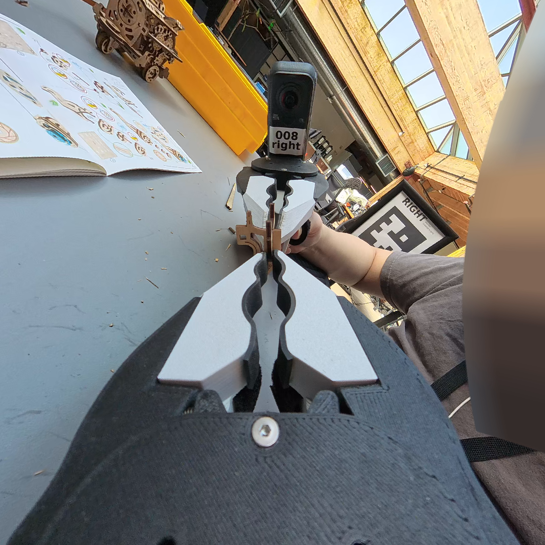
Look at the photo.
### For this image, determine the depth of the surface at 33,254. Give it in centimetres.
10.9 cm

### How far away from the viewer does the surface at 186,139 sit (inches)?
13.1 in

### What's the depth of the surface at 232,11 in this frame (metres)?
4.826 m

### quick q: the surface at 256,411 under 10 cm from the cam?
no

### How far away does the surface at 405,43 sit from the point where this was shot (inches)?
190.0 in

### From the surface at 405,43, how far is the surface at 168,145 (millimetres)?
7151 mm

